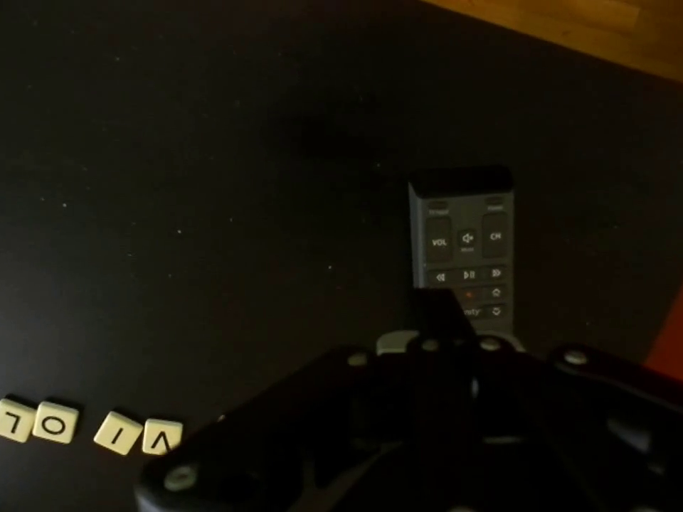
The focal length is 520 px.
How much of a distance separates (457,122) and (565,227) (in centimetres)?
7.7

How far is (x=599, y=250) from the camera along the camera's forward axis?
0.869 ft

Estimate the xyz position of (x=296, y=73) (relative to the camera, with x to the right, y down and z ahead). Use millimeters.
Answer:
(-20, -79, 227)

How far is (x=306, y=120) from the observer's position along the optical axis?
234 millimetres

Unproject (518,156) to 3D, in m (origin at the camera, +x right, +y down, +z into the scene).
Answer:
(0.083, -0.047, 0.247)

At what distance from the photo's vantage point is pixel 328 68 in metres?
0.228

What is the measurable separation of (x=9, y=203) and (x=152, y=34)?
0.329ft

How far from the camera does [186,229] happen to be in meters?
0.245

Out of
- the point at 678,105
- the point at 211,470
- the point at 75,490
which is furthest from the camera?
the point at 75,490

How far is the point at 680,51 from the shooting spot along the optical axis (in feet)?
3.895

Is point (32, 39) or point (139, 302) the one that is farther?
point (139, 302)

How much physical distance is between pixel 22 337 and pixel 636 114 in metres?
0.313

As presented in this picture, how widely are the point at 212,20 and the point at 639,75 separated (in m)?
0.191

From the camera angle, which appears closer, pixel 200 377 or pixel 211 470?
pixel 211 470

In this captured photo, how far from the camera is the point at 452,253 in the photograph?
0.793 feet

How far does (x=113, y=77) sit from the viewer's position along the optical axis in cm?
22.2

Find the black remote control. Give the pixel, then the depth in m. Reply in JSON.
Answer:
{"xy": [466, 244], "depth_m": 0.241}

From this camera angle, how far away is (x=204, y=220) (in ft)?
0.803
